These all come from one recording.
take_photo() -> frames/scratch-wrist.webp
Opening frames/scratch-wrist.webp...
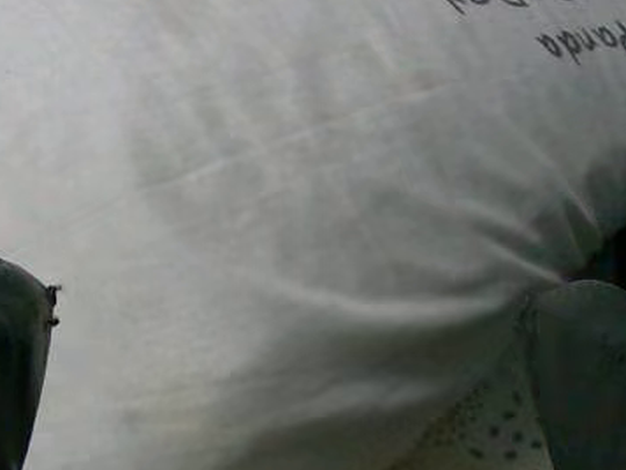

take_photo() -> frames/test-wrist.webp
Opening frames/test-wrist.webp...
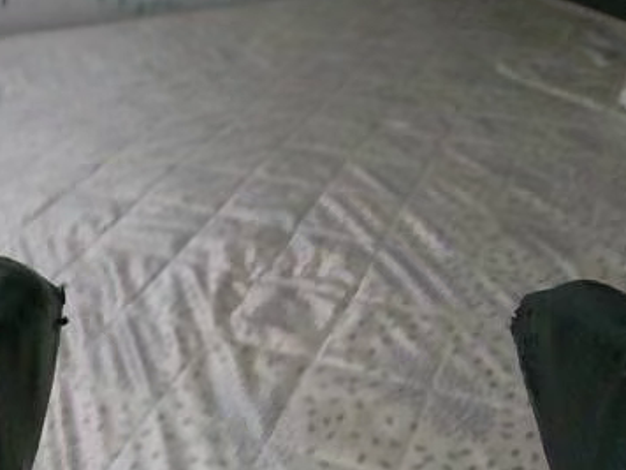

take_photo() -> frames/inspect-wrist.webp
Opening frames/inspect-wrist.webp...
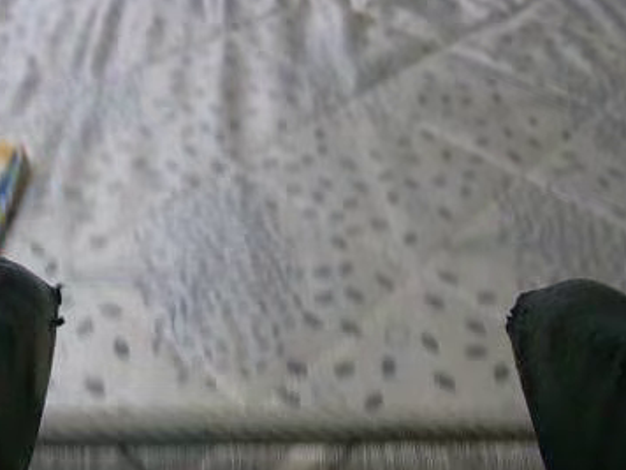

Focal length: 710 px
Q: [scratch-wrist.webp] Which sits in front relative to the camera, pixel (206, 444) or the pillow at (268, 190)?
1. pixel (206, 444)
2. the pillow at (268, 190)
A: 1
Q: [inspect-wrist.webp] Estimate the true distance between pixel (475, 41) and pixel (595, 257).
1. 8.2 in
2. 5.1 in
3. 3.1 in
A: 1
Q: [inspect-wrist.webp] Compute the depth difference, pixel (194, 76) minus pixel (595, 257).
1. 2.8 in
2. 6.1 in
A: 1
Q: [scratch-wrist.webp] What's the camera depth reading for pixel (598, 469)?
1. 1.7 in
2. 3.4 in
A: 2
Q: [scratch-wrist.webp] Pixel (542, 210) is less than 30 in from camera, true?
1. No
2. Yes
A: 2
